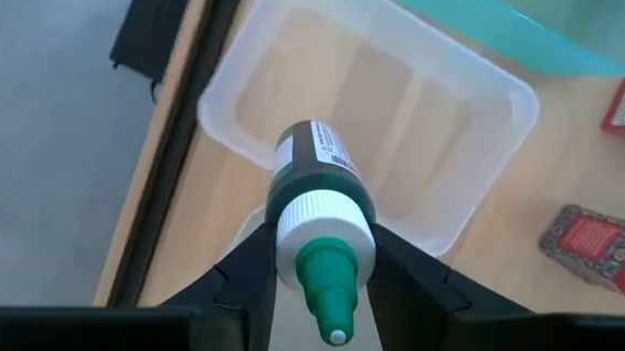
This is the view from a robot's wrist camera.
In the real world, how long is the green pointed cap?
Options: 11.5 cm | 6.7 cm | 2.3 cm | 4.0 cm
2.3 cm

